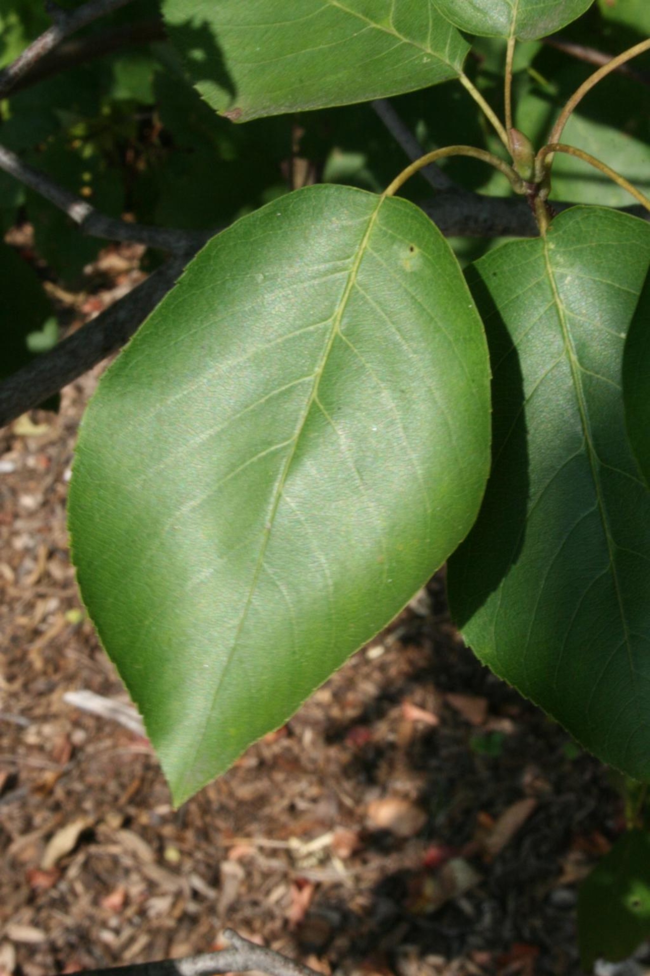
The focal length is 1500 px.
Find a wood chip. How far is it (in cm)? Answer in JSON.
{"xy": [397, 816], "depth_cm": 63.7}
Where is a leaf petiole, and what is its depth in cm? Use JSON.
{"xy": [458, 152], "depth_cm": 29.2}
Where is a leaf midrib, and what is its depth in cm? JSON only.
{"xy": [283, 475], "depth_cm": 26.8}
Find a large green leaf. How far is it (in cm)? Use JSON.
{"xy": [280, 463], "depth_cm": 26.9}
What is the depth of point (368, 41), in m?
0.296
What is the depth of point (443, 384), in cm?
26.8
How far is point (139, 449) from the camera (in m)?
0.271
